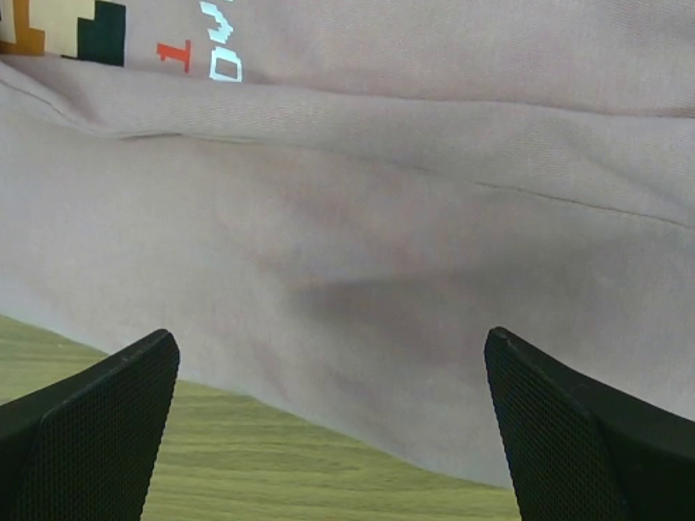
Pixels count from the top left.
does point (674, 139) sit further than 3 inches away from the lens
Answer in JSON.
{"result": true}
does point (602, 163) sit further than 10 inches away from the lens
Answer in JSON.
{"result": false}
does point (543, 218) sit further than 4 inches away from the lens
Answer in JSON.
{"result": true}
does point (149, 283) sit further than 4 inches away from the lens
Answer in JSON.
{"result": true}
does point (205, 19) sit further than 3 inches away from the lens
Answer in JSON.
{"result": true}
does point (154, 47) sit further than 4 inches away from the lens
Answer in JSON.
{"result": true}
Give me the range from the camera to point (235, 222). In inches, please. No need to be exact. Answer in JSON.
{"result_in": 8}
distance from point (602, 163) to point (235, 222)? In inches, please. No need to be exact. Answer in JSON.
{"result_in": 5}
